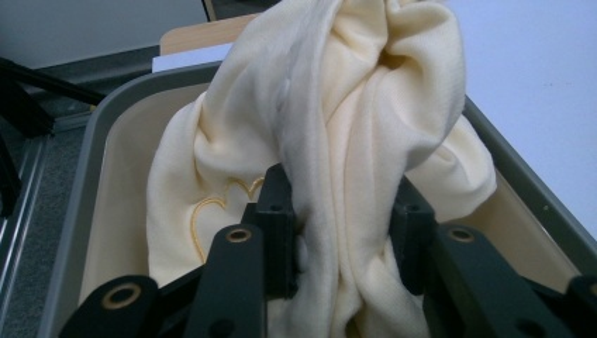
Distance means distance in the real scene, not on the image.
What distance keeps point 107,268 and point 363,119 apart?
12.7cm

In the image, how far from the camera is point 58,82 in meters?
1.113

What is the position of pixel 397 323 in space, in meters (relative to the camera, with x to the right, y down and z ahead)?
(0.024, 0.038, 0.075)

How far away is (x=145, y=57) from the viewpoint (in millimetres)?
1357

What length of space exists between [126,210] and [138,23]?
4.565 ft

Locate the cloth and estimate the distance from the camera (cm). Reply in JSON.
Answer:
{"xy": [338, 127], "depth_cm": 8.4}

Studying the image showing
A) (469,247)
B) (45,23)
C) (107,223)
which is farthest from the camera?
(45,23)

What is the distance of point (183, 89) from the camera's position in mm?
187

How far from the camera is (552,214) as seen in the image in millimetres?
120

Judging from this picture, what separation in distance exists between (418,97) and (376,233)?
37 millimetres

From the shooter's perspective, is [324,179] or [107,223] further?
[107,223]

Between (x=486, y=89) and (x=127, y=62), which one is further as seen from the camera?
(x=127, y=62)

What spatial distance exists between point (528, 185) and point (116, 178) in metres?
0.196

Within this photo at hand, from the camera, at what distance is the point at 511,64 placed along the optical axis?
1.029ft

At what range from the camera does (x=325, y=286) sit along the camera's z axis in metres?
0.077

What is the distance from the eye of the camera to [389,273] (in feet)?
0.256

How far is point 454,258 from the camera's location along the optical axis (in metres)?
0.064

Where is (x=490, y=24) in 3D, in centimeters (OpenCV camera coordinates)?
(22.6, -17.0, 35.6)
